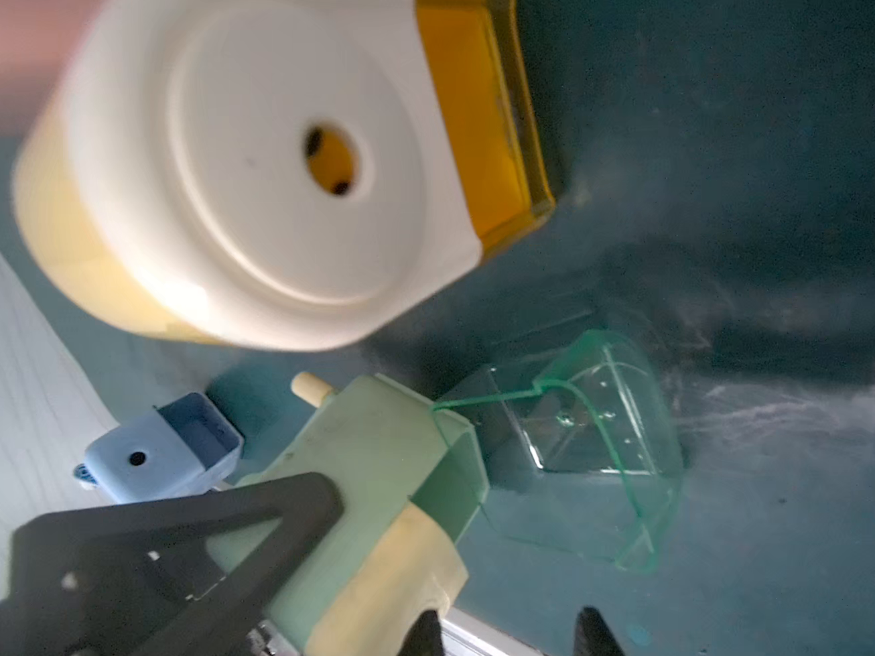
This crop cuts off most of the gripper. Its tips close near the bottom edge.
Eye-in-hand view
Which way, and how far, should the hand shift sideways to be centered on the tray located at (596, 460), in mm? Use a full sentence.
The side-to-side move that centers the gripper on the tray located at (596, 460) is 33 millimetres right.
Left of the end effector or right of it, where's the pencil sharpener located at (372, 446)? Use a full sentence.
To grasp the pencil sharpener located at (372, 446), the jaws have to slide left.
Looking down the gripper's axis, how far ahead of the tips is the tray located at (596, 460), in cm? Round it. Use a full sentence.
The approach-axis offset between the TCP and the tray located at (596, 460) is 6 centimetres.
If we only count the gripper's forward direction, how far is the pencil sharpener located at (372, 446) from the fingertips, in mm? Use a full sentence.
Moving straight along its axis, the tool tip reaches the level of the pencil sharpener located at (372, 446) after 63 millimetres.
